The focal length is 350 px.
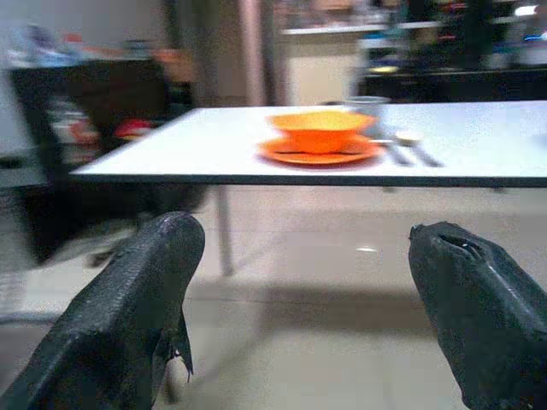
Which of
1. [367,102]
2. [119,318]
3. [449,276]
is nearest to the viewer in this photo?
[119,318]

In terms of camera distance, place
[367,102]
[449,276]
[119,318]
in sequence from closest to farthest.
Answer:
[119,318], [449,276], [367,102]

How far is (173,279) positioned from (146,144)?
841mm

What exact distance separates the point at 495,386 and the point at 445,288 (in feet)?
0.073

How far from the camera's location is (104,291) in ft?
0.209

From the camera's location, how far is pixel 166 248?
3.09 inches

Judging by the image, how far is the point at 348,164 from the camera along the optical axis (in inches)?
24.86

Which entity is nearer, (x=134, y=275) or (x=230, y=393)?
(x=134, y=275)

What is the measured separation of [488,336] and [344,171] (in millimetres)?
550

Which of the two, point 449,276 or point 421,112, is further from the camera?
point 421,112

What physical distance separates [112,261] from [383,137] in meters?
0.745

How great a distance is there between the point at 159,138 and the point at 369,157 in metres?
0.535

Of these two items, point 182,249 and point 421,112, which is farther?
point 421,112

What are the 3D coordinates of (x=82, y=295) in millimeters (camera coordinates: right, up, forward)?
(-36, -17, 64)

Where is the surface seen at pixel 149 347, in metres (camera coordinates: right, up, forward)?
(-0.025, -0.028, 0.068)

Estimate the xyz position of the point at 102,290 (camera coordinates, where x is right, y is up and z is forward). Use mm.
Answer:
(-32, -16, 64)

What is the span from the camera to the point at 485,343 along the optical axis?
0.069 m

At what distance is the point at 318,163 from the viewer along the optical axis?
0.623 meters

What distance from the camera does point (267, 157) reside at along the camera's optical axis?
2.287 feet

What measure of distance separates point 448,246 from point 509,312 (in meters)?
0.022

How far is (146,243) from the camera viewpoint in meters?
0.077

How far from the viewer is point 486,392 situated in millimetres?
68

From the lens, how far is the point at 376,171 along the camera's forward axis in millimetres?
595
